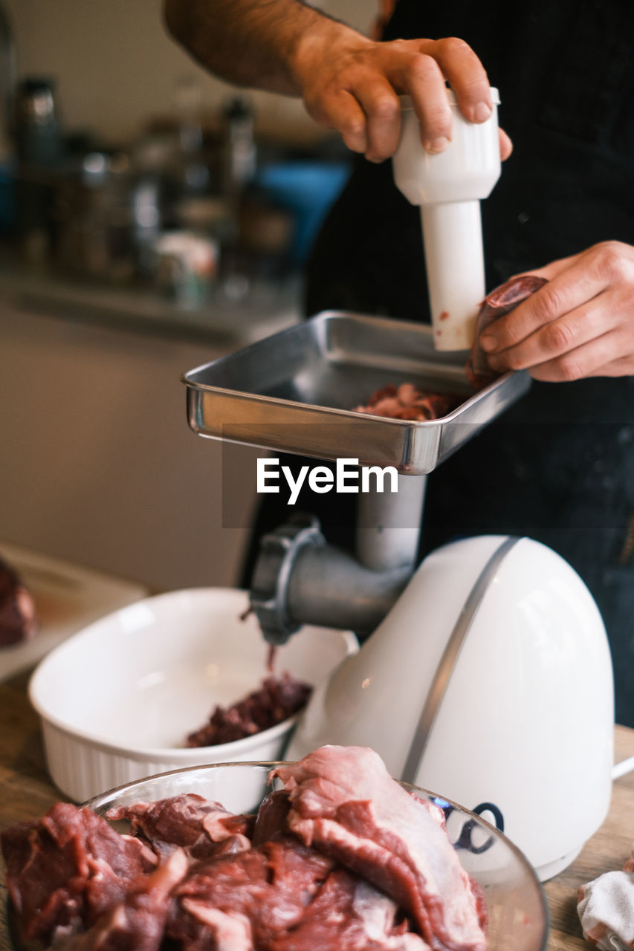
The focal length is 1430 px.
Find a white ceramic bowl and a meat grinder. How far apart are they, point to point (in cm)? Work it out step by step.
White ceramic bowl: pixel (163, 688), depth ≈ 99.5 cm
Meat grinder: pixel (474, 603), depth ≈ 79.1 cm
Offset in the image plane ≈ 20.8 cm
Depth offset = 99.5 - 79.1 = 20.4 cm
Straight-line distance = √(offset in the image plane² + depth offset²) = √(20.8² + 20.4²) = 29.1 cm
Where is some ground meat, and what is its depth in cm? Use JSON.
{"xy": [253, 712], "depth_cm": 90.6}
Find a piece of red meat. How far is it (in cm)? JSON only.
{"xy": [189, 825], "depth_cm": 68.8}
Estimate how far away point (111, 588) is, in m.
1.162
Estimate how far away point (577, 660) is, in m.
0.794
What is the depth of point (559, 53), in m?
1.041
